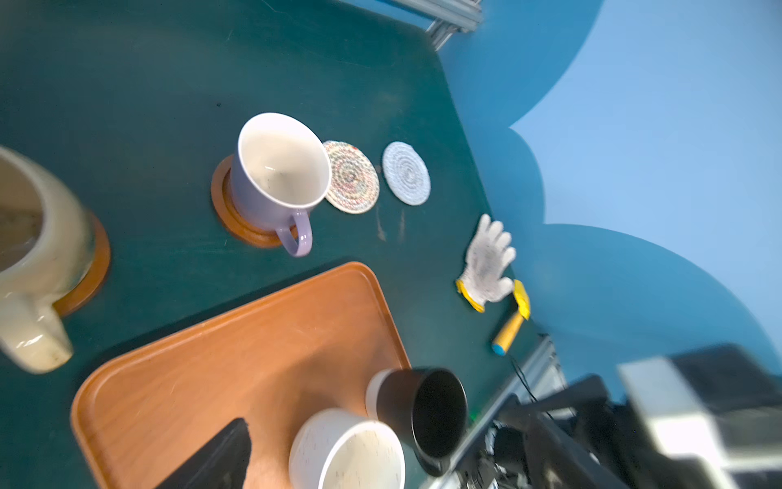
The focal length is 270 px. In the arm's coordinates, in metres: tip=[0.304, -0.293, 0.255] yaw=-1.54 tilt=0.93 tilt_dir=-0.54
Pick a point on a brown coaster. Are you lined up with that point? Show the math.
Brown coaster: at (262, 238)
Going straight down, the gripper lands at: (245, 377)
Gap right in the image ≈ -0.001 m
Gap up in the image ≈ 0.137 m
Image right, in the arm's axes = (cos(yaw), sin(yaw)) = (cos(-1.54), sin(-1.54)) = (0.031, -1.000)
Image up, in the arm's axes = (-sin(yaw), cos(yaw)) = (1.000, 0.031)
Move = gap right × image right + gap up × image up = -0.001 × (0.031, -1.000) + 0.137 × (1.000, 0.031) = (0.137, 0.005) m
Target = tip + move = (0.304, -0.293) + (0.137, 0.005) = (0.441, -0.288) m
Length of the move = √(0.137² + 0.005²) = 0.137 m
Lined up (within 0.02 m)? 0.137 ≥ 0.02, so no
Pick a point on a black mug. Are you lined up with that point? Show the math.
Black mug: at (430, 428)
Going straight down, the gripper lands at: (245, 377)
Gap right in the image ≈ 0.202 m
Gap up in the image ≈ -0.063 m
Image right, in the arm's axes = (cos(yaw), sin(yaw)) = (cos(-1.54), sin(-1.54)) = (0.031, -1.000)
Image up, in the arm's axes = (-sin(yaw), cos(yaw)) = (1.000, 0.031)
Move = gap right × image right + gap up × image up = 0.202 × (0.031, -1.000) + (-0.063) × (1.000, 0.031) = (-0.057, -0.204) m
Target = tip + move = (0.304, -0.293) + (-0.057, -0.204) = (0.247, -0.497) m
Length of the move = √((-0.057)² + (-0.204)²) = 0.212 m
Lined up (within 0.02 m)? 0.212 ≥ 0.02, so no
